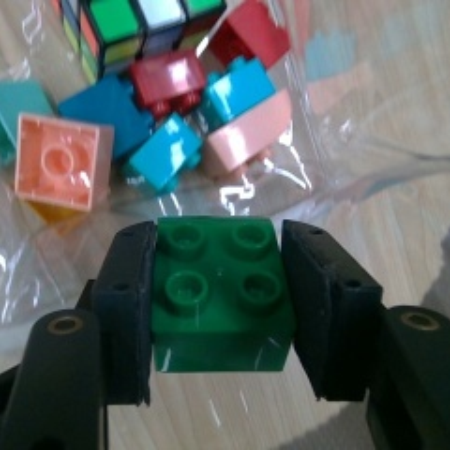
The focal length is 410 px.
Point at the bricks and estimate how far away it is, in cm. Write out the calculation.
Pixel: (164, 149)
Endpoints: (145, 178), (194, 129)
Span in pixels = √((194 − 145)² + (178 − 129)²) = 69 px
Actual span ≈ 3.2 cm
Distance = focal length × actual span / span in pixels = 410 × 3.2 / 69 = 19.0 cm
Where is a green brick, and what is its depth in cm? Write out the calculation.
Pixel: (218, 289)
Endpoints: (223, 218), (223, 370)
Span in pixels = 370 − 218 = 152 px
Actual span ≈ 3.7 cm
Distance = focal length × actual span / span in pixels = 410 × 3.7 / 152 = 10.0 cm
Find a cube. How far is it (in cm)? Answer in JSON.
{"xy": [135, 23], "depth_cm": 15.3}
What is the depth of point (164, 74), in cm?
18.3
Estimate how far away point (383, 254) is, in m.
0.252
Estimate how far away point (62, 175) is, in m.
0.160
